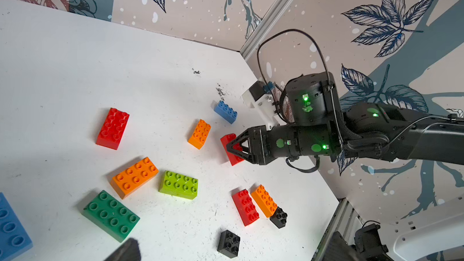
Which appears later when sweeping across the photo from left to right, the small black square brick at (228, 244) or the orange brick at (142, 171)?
The small black square brick
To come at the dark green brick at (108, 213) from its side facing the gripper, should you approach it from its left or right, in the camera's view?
Right
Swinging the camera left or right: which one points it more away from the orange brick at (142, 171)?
Right
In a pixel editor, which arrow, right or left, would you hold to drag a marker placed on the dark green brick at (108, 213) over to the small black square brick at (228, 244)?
Right
